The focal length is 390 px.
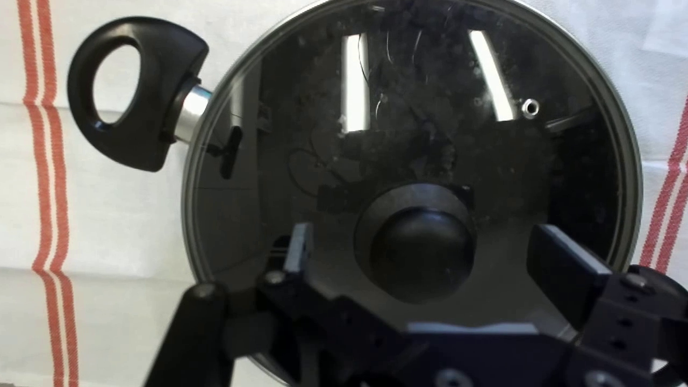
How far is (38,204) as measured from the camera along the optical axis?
0.335 metres

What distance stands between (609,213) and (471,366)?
17.4cm

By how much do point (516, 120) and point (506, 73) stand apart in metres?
0.023

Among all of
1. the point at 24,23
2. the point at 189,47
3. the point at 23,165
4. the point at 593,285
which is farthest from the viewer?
the point at 23,165

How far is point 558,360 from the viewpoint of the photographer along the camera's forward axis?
87 millimetres

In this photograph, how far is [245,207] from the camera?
213mm

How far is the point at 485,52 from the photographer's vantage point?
18.8cm

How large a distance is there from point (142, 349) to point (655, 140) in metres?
0.476

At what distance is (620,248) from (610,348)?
0.540 feet

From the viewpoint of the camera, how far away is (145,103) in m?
0.208

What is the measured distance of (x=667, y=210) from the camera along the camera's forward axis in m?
0.326

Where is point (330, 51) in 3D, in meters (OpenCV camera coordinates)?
(-0.007, -0.069, 0.191)

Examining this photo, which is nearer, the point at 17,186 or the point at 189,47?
the point at 189,47

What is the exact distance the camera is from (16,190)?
33.2cm

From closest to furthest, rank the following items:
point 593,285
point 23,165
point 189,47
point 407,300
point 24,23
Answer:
1. point 593,285
2. point 407,300
3. point 189,47
4. point 24,23
5. point 23,165

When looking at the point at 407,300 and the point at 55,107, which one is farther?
the point at 55,107

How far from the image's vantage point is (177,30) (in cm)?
20.4

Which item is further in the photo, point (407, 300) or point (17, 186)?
point (17, 186)

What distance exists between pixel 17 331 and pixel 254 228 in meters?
0.318

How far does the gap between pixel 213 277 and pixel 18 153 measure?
0.756ft

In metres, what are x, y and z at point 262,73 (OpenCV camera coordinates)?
(-0.042, -0.061, 0.197)

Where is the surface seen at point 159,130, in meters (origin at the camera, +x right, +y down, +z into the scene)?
(-0.102, -0.035, 0.215)

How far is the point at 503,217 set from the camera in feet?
0.661
